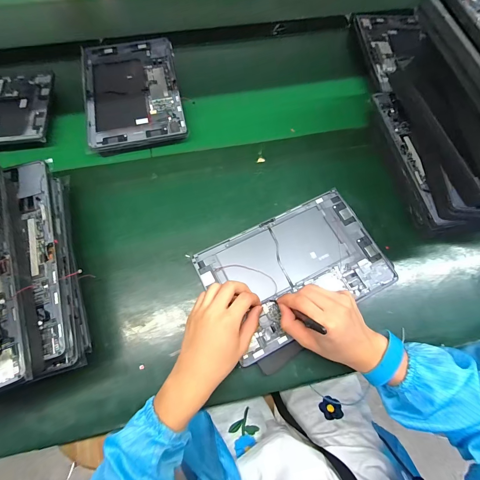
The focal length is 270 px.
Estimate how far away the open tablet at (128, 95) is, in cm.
50.2
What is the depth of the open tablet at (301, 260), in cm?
38.7
